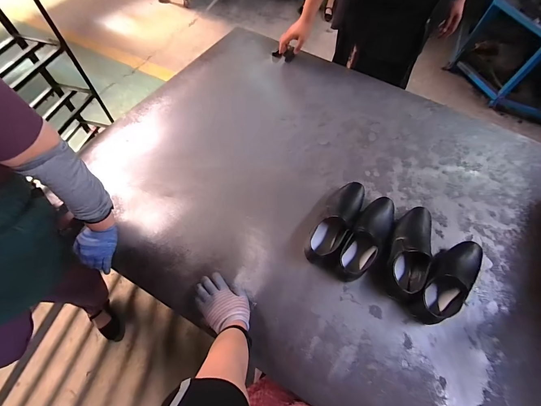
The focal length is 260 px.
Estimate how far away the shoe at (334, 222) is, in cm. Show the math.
Edges: (355, 182), (315, 262)
Real size across the line of sight ≈ 26.3 cm
Size in the image = √((355 - 315)² + (262 - 182)²) = 89 px
Depth = focal length · real size / size in the image = 260 · 26.3 / 89 = 76.8 cm
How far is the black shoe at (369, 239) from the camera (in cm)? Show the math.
Edges: (388, 197), (346, 281)
Real size across the line of sight ≈ 26.6 cm
Size in the image = √((388 - 346)² + (281 - 197)²) = 94 px
Depth = focal length · real size / size in the image = 260 · 26.6 / 94 = 73.6 cm
